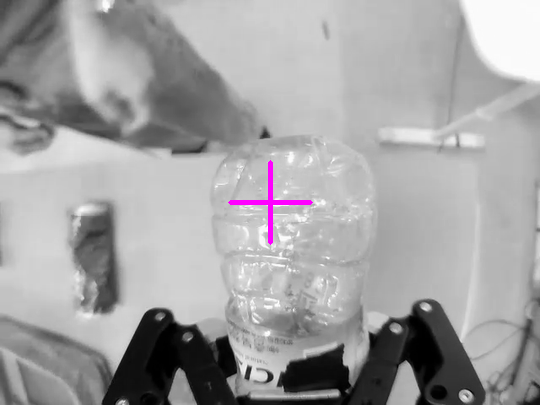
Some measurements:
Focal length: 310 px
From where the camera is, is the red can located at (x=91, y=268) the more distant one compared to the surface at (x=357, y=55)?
no
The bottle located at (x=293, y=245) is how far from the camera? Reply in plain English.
Somewhere near 88 millimeters.
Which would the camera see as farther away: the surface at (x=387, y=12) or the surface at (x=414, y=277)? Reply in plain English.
The surface at (x=387, y=12) is deeper.
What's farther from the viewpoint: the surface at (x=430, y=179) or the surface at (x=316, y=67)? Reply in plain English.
That's the surface at (x=316, y=67).
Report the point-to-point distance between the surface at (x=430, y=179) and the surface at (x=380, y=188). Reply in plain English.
It comes to 55 millimeters.
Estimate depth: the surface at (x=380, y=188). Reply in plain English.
Looks like 291 millimeters.
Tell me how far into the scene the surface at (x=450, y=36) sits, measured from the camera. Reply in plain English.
1088 millimeters from the camera.
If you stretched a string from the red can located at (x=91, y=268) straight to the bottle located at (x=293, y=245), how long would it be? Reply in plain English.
Roughly 292 millimeters.
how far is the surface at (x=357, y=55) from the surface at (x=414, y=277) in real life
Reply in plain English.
It's about 1152 millimeters.
